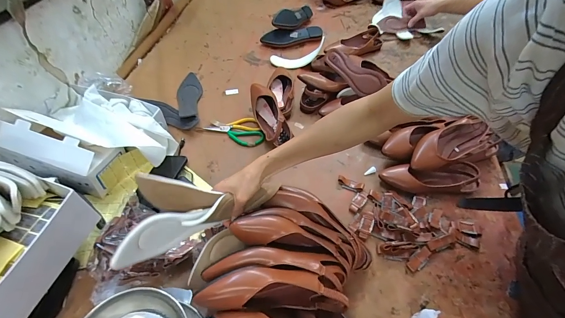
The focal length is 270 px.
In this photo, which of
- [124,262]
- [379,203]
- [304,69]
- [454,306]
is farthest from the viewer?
[304,69]

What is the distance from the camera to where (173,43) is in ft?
3.368

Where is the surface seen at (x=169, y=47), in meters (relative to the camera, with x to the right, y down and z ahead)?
(-0.417, -0.412, 1.008)

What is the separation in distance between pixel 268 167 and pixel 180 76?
0.664 m

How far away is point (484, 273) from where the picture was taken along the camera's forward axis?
56.7 centimetres

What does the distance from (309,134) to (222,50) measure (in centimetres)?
73.8

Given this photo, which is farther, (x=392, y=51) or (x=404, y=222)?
(x=392, y=51)

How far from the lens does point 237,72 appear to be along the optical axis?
0.958 m

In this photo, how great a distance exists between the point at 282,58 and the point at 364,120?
2.089 ft

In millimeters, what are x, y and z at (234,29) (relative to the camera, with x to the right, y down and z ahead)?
(-201, -543, 1140)

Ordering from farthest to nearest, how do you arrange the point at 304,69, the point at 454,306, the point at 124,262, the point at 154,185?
1. the point at 304,69
2. the point at 454,306
3. the point at 154,185
4. the point at 124,262

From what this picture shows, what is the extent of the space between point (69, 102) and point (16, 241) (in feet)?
1.531

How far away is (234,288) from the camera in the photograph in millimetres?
387

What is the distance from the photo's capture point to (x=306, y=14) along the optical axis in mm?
1089

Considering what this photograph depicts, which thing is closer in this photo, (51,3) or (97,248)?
(97,248)

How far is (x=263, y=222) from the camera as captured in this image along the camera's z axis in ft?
1.488

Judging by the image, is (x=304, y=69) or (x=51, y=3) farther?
(x=304, y=69)

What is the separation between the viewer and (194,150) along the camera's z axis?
736 millimetres

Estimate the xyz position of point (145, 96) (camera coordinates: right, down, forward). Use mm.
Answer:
(-439, -200, 870)

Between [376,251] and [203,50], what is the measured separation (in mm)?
906

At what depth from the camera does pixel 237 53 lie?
3.382 feet

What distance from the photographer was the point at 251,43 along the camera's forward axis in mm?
1069

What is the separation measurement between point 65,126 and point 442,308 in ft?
2.861
